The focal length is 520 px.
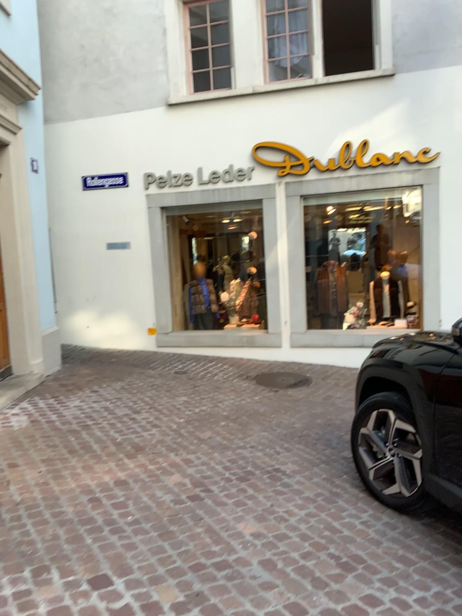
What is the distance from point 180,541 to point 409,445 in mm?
1386

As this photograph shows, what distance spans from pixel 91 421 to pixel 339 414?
232cm

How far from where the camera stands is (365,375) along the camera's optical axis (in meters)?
3.28

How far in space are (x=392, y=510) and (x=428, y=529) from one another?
0.24 metres

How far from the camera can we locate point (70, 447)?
3771mm

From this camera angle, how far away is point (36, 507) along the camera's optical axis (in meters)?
2.85

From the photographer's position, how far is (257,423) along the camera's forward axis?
182 inches

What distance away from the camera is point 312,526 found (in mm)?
2832

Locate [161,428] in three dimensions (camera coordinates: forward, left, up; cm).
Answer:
(433, 59, -103)

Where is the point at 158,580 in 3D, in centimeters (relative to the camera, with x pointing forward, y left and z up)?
(227, 32, -121)

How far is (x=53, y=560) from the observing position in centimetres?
236

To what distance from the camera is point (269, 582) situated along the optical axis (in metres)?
2.31

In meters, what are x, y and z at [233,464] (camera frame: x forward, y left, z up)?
(3.65, -0.01, -1.12)

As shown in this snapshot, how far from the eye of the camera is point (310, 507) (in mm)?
3061

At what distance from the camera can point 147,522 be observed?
9.03ft
